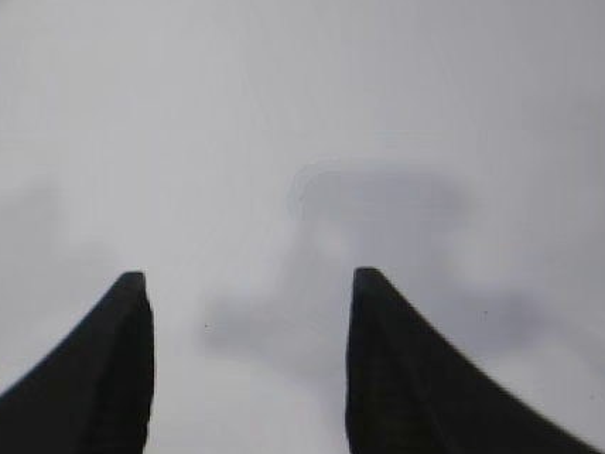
> Give me the depth of point (x=499, y=41). [centimeters] Just the number.
50.0
> Tell me how far into the scene point (x=598, y=321) sits, measured from the camera. [centimeters] Just the number.
38.9
> How much extra distance from the camera does point (x=550, y=289) have compared with point (x=89, y=358) (centimeters)? Just the number.
30.9
> What is the direct line distance between point (x=499, y=41) and point (x=311, y=422) (centimeters)? Just the number.
30.6
> From where this photo was taken, how far away is point (x=311, y=422) (centimeters)? Just the number.
34.4
> From this vantage point, how far off is point (x=320, y=235) (centimeters)? Just the number.
39.9
> Using depth, how far is point (x=89, y=358) from point (x=505, y=362) (centimeters)? Just the number.
31.6
